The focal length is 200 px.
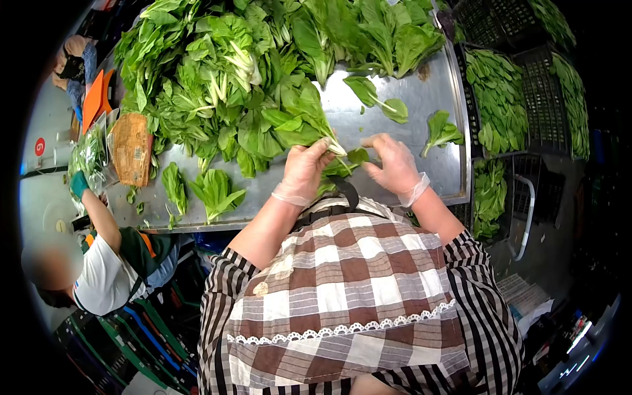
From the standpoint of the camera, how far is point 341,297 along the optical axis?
187 millimetres

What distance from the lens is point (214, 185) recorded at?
0.493m

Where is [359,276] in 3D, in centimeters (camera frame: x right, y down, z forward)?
(3.4, 8.1, 20.3)

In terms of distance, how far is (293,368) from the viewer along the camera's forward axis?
130mm

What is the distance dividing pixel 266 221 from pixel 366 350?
24.6cm

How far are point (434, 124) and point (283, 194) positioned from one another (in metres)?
0.417

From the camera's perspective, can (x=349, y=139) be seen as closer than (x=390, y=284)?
No

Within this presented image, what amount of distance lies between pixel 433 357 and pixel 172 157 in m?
0.780

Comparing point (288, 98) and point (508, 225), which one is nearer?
point (288, 98)

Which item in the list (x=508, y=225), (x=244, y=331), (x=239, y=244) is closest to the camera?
(x=244, y=331)

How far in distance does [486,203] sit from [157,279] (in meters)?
1.498

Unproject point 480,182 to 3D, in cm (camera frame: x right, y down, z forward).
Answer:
(70.4, -8.2, 72.7)

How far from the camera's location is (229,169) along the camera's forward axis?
517 millimetres

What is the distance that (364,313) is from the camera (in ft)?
0.573

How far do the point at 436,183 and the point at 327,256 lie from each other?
41.6 cm

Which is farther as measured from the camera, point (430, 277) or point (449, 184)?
point (449, 184)

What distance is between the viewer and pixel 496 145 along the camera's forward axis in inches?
20.81

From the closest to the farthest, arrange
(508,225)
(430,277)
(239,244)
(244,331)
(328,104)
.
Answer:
(244,331) → (430,277) → (239,244) → (328,104) → (508,225)

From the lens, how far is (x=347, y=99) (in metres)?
0.461

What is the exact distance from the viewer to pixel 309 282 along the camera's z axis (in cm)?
20.1

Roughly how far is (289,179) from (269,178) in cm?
20.1

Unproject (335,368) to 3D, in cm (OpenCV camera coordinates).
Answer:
(0.7, 14.3, 12.8)

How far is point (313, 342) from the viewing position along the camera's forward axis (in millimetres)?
152
